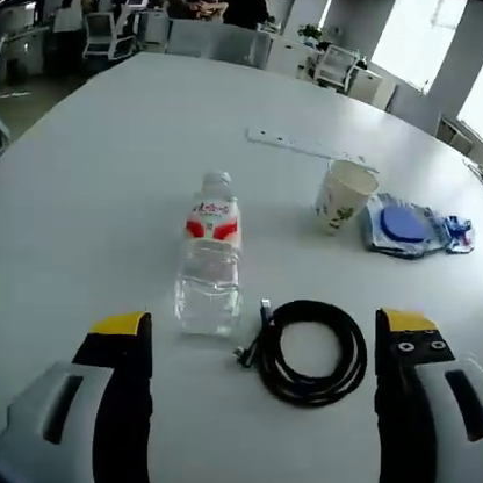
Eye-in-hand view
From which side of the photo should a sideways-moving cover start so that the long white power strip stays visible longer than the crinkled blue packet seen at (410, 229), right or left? right
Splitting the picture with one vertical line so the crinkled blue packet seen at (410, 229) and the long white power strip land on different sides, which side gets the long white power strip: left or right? left
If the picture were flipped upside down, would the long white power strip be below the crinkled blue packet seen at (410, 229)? yes
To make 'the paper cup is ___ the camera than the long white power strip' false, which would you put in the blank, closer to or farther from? farther from
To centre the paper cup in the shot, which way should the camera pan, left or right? right
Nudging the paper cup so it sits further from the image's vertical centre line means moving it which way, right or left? right
